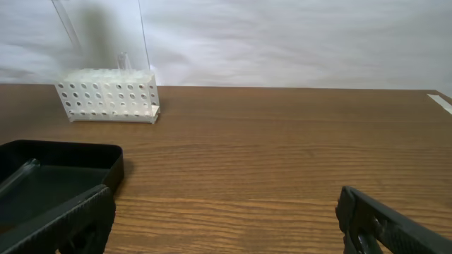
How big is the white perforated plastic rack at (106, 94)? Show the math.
Real span ≈ 18.8 cm
Edges: (58, 94), (157, 96)
Span in the image = √((157 − 58)² + (96 − 94)²) = 99 px
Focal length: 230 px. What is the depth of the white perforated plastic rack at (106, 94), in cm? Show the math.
Depth = focal length × real span / span in the image = 230 × 18.8 / 99 = 43.7 cm
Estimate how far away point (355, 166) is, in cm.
35.9
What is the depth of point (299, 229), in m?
0.267
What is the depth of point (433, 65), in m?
0.571
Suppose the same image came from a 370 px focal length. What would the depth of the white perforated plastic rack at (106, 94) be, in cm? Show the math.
Depth = focal length × real span / span in the image = 370 × 18.8 / 99 = 70.3 cm
